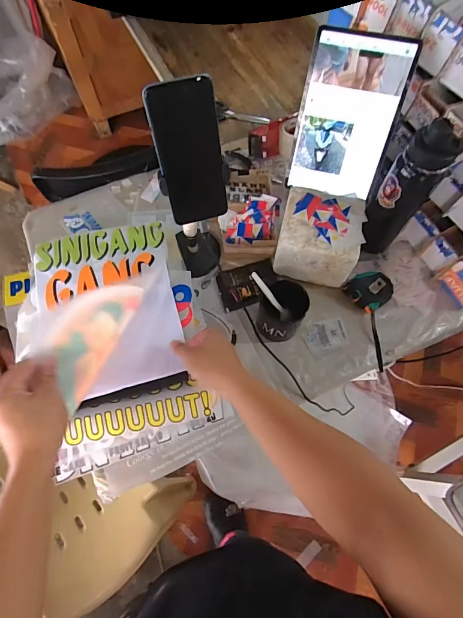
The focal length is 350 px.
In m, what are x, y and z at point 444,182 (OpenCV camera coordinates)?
(0.394, -0.234, 0.650)

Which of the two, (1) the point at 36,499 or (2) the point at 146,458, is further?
(2) the point at 146,458

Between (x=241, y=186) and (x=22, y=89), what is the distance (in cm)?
167.0

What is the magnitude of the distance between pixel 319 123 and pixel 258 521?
1201 mm

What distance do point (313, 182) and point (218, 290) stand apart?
27.3 centimetres

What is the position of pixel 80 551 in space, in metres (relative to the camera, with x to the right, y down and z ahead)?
(-0.348, 0.560, 0.809)

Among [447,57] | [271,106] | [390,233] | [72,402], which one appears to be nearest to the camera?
[72,402]

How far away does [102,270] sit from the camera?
608 millimetres

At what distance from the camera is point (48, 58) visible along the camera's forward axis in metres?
1.844

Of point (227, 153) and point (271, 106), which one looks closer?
point (227, 153)

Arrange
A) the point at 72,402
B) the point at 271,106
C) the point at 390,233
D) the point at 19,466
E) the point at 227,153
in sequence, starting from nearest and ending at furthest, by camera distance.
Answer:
1. the point at 19,466
2. the point at 72,402
3. the point at 390,233
4. the point at 227,153
5. the point at 271,106

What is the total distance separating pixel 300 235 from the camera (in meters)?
0.613

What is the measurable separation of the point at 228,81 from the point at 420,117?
0.576 m

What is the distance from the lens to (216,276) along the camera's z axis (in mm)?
701

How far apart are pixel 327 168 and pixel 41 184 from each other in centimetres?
63.2

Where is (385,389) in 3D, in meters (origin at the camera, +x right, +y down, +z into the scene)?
(0.429, 0.222, 0.972)

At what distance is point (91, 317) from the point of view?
0.469 meters

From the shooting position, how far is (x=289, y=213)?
2.087 ft

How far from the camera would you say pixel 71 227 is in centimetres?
75.0

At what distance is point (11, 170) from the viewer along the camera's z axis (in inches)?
71.41

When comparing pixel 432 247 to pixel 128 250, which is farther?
pixel 432 247

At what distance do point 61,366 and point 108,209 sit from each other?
1.446 feet

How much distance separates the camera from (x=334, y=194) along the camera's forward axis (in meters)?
0.661
